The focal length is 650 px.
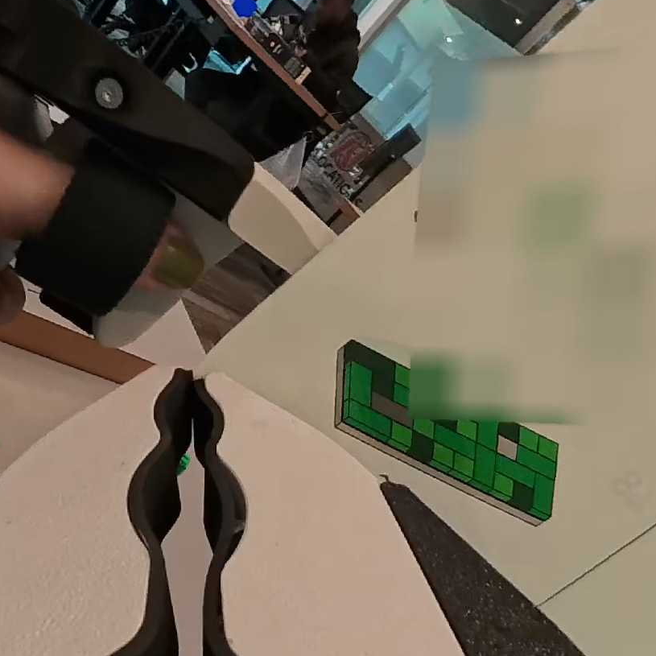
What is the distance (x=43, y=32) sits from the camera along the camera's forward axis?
12.5cm

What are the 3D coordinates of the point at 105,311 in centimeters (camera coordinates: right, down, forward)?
(-5.3, -0.3, 14.7)

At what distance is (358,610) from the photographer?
2.91 inches

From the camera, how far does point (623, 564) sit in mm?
179

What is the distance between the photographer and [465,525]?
17.5 cm

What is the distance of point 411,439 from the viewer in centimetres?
17.2

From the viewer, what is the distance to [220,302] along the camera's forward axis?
2.926 metres

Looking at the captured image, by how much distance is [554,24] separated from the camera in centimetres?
495.4

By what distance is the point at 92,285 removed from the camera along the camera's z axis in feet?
0.465

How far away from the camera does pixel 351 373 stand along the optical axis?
0.562ft
